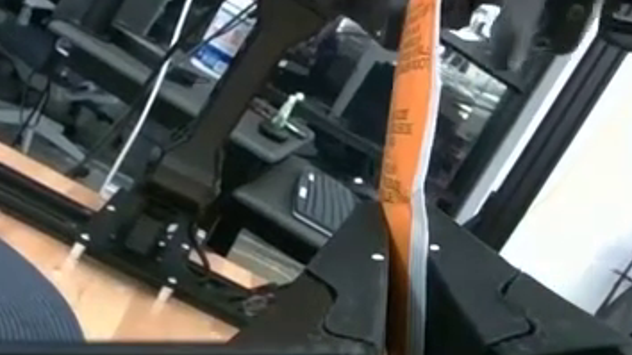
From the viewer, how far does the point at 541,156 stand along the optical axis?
2.236 feet

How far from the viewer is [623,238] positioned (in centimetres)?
329.0

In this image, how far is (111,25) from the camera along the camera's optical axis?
1.049m

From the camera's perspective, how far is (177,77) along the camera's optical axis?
1.043m

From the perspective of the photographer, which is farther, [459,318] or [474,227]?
[474,227]

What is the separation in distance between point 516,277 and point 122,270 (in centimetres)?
64.2

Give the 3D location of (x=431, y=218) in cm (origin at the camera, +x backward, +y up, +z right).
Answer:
(-9.6, -0.7, 1.9)

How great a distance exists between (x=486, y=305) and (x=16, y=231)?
651 mm

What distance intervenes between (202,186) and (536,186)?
0.392 meters

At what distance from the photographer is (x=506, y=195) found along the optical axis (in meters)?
0.694

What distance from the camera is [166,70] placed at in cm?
102.1

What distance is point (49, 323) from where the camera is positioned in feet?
1.720

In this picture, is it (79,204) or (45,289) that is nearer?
(45,289)

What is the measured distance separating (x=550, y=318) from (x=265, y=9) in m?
0.516

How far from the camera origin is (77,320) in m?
0.551

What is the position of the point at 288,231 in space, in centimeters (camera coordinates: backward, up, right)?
(-96.6, -8.6, -4.4)

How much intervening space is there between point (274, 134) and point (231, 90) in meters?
0.496

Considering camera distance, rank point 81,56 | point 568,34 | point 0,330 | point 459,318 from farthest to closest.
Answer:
point 81,56
point 0,330
point 568,34
point 459,318

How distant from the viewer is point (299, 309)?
0.067m

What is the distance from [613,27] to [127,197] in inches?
23.94

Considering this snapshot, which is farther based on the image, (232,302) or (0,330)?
(232,302)

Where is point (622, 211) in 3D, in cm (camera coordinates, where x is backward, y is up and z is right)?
(-327.2, -19.5, 176.7)

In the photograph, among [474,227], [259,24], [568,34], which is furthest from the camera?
[474,227]
